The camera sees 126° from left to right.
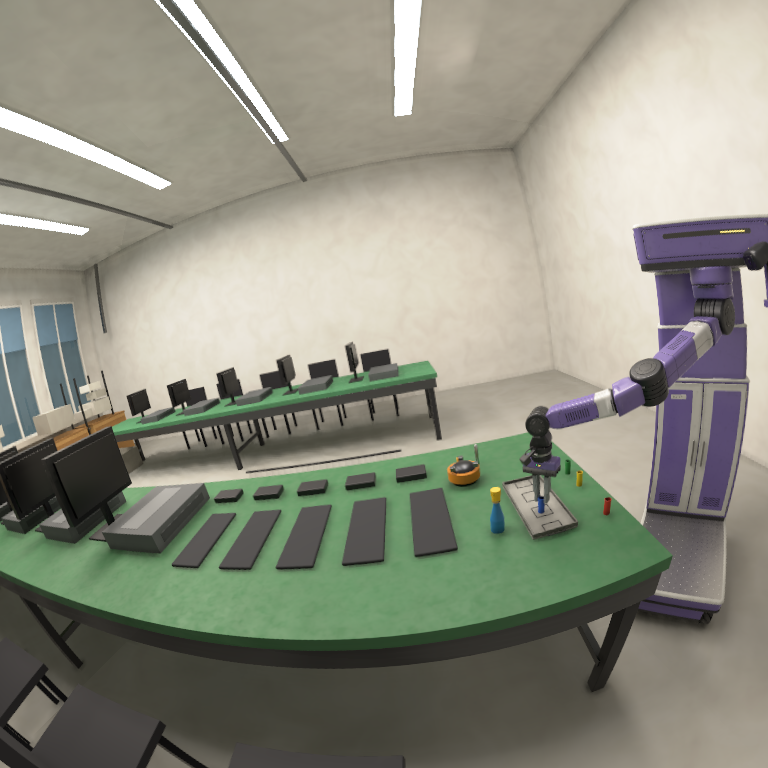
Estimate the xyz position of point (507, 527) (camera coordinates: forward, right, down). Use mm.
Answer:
(980, 383, 445)

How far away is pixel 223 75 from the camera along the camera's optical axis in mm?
1939

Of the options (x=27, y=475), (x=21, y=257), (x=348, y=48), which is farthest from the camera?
(x=21, y=257)

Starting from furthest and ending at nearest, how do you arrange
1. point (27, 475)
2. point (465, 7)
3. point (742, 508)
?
point (465, 7)
point (742, 508)
point (27, 475)

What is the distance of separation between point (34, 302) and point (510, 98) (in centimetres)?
832.6

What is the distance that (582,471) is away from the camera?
1.072m

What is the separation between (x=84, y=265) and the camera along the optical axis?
5.182m

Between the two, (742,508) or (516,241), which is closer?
(742,508)

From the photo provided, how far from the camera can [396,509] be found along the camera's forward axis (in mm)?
1229

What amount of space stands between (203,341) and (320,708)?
19.569 feet

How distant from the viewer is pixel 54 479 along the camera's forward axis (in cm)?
98.5

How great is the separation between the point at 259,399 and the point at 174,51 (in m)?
3.669

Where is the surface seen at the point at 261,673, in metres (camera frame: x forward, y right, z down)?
(1.181, -0.576, 1.361)

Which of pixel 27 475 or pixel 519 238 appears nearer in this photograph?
pixel 27 475

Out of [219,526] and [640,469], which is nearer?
[219,526]

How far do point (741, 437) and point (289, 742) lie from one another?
92.44 inches

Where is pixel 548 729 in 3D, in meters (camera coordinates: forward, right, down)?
(0.708, 0.586, 1.231)

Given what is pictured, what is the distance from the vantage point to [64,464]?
1047 mm

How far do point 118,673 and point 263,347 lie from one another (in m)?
5.201

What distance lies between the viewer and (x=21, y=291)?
373.0 centimetres

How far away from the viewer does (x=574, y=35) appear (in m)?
1.818

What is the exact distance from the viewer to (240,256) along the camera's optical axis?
5.385m

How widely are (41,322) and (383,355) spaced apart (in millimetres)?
6420
